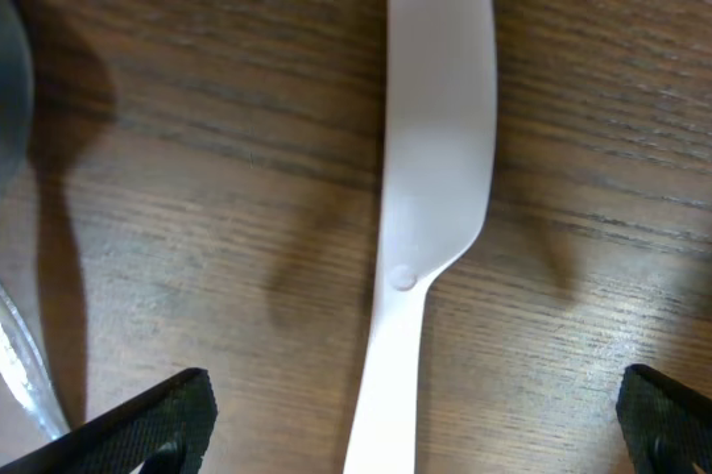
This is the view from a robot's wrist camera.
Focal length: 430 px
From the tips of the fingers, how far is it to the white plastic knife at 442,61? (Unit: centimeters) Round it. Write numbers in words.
seven centimetres

